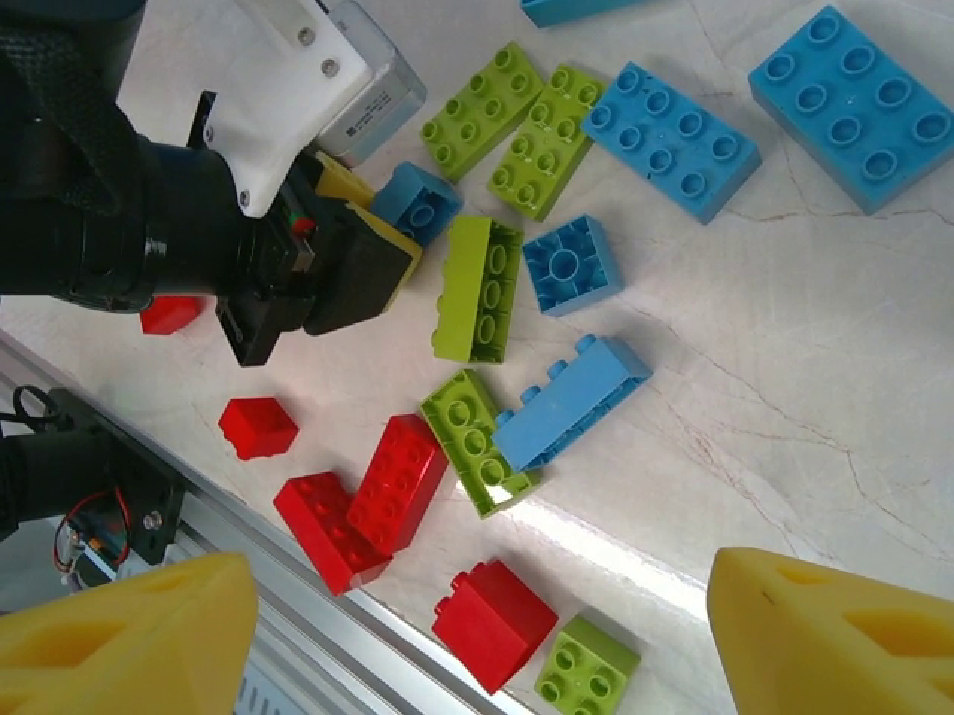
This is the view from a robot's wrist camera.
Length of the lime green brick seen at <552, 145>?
2.5 inches.
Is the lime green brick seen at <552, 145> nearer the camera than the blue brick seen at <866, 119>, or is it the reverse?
The blue brick.
